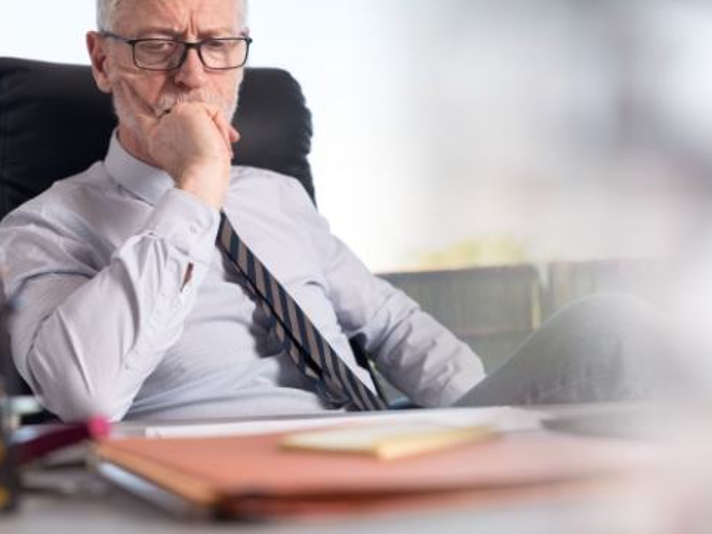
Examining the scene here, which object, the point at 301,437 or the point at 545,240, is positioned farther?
the point at 545,240

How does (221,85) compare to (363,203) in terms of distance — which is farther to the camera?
(363,203)

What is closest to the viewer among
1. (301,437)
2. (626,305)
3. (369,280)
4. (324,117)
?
(301,437)

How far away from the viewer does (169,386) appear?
3.79ft

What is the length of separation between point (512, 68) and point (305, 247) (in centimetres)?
155

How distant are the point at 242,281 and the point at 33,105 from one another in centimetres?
34

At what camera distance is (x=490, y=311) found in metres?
2.82

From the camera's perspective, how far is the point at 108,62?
1256mm

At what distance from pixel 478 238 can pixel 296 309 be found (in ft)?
5.85

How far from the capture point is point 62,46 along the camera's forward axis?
2.37 m

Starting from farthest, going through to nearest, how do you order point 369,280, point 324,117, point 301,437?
point 324,117
point 369,280
point 301,437

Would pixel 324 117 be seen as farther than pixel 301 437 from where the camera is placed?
Yes

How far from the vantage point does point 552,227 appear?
292 cm

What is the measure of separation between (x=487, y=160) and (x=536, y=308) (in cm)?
45

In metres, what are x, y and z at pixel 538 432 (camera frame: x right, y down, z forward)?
(0.10, 0.09, 0.57)

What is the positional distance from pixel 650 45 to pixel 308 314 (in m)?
0.59

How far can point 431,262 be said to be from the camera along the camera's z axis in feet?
9.44

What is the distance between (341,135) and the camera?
273cm

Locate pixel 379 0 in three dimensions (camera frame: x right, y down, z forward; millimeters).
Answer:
(60, -679, 2791)

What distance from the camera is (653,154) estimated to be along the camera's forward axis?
689mm

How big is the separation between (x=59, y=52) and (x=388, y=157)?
2.95 feet

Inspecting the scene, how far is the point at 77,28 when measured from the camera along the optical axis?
2.41m

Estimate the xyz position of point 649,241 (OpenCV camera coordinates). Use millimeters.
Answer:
(142, -12, 532)
